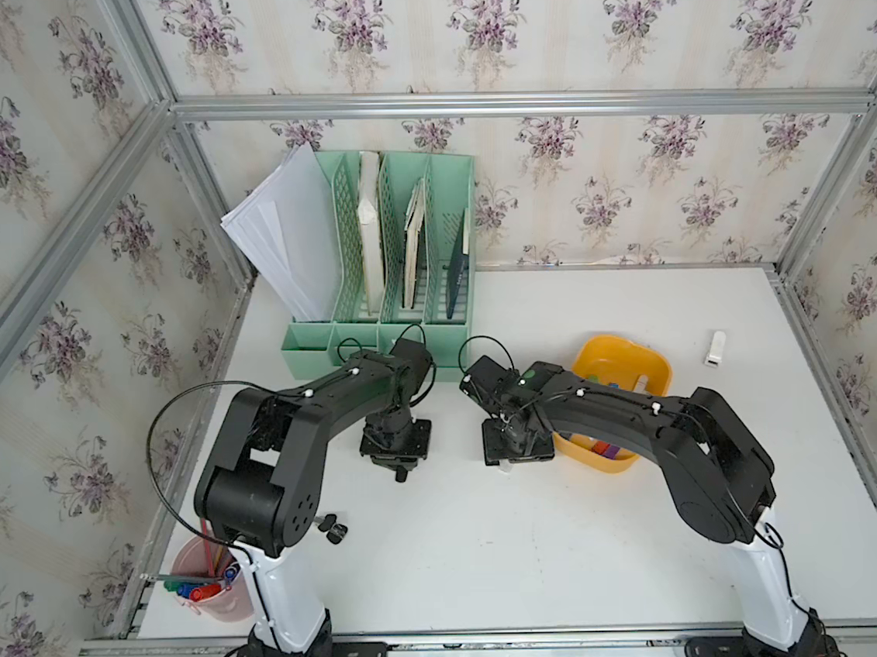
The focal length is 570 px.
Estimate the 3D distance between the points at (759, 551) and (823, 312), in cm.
77.0
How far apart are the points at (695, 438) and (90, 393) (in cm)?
81.5
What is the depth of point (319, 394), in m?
0.58
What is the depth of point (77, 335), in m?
0.78
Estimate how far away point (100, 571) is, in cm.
80.9
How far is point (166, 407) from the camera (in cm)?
47.6
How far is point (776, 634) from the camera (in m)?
0.62
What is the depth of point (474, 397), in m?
0.79
